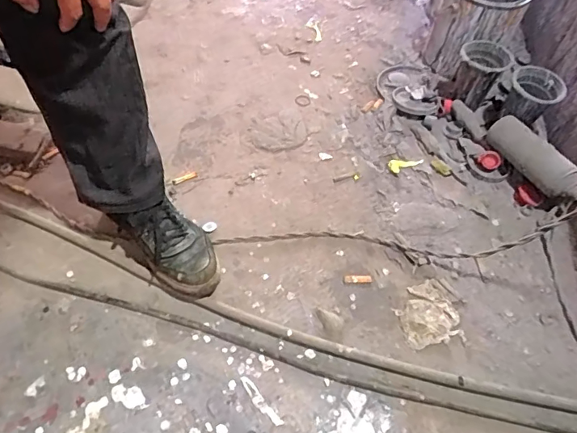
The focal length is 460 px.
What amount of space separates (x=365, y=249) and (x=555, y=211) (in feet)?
1.158

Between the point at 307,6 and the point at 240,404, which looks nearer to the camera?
the point at 240,404

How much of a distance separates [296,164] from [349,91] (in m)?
0.253

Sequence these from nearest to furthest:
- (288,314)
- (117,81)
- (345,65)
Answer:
(117,81) < (288,314) < (345,65)

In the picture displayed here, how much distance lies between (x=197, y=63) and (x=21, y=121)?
15.73 inches

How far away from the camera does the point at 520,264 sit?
818 mm

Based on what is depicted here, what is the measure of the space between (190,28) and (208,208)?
562mm

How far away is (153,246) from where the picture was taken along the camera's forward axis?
0.701 meters

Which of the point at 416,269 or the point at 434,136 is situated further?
the point at 434,136

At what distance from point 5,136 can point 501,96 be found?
1.009 m

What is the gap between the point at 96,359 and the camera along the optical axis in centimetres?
66.8

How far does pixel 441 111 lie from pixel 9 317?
89.0cm

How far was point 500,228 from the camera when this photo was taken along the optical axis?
0.851 meters

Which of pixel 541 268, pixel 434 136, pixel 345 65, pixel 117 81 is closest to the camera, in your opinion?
pixel 117 81

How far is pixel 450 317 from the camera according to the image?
2.463 feet

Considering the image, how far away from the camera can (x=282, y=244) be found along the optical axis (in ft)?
2.606

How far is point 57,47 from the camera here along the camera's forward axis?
1.662ft

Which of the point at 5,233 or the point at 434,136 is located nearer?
the point at 5,233

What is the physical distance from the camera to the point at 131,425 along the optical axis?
0.622 metres

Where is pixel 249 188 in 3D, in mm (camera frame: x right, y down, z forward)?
(-74, -53, 857)

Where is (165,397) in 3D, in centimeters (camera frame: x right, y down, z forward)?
(-17.0, 24.5, 64.8)

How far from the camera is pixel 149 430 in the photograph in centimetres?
62.2

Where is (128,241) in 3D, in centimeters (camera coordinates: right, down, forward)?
(-26.8, 4.0, 76.3)
